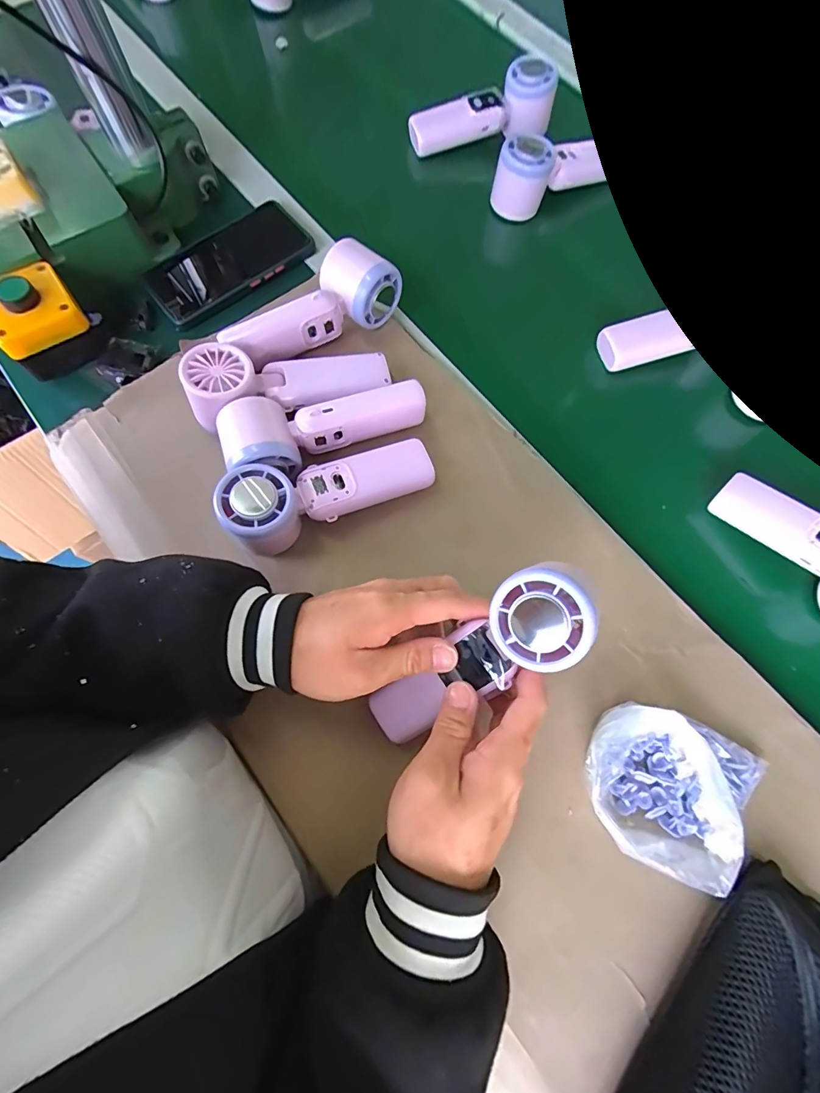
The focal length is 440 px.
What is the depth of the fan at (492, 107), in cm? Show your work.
Endpoints: (409, 119), (556, 90)
Real size ≈ 16.5 cm
Size in pixels = √((556 - 409)² + (119 - 90)²) = 150 px
Depth = focal length × real size / size in pixels = 440 × 16.5 / 150 = 48.4 cm
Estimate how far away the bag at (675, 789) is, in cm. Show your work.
Endpoints: (586, 758), (744, 835)
Real size ≈ 11.9 cm
Size in pixels = √((744 - 586)² + (835 - 758)²) = 176 px
Depth = focal length × real size / size in pixels = 440 × 11.9 / 176 = 29.8 cm
